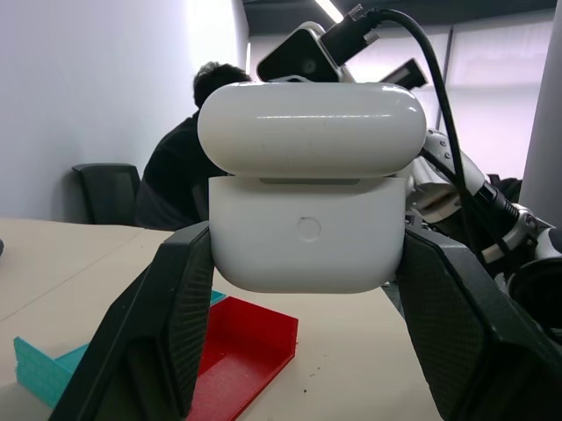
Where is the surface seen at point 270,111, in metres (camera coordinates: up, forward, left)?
(0.022, 0.077, 0.002)

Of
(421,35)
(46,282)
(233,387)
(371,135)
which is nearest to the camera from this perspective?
(371,135)

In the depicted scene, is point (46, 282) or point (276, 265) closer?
point (276, 265)

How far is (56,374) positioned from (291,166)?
252mm

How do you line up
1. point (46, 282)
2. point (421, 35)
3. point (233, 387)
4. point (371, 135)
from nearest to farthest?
point (371, 135)
point (421, 35)
point (233, 387)
point (46, 282)

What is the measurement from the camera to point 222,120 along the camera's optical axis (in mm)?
78

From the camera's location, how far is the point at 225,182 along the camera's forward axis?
0.293 ft

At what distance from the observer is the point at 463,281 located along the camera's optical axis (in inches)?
2.58

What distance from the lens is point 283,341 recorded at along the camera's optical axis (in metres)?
0.33

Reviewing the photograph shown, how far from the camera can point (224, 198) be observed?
0.09m

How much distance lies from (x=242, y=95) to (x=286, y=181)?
23 millimetres

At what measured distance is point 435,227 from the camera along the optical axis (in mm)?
284

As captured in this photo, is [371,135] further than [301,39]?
No

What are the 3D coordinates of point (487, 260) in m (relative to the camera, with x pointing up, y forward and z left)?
(-0.041, 0.287, -0.173)

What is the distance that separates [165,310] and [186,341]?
1.1cm

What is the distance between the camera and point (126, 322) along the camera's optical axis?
0.203ft

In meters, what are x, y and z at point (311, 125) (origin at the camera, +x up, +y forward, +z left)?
(0.019, 0.076, -0.007)

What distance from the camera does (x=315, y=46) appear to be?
7.88 inches

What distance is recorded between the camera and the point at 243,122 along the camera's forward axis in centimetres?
7.7

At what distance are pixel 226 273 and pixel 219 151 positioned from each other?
33mm

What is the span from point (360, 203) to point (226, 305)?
0.931ft

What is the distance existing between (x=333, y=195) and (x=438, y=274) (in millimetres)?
30

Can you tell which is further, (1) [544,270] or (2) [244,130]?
(1) [544,270]
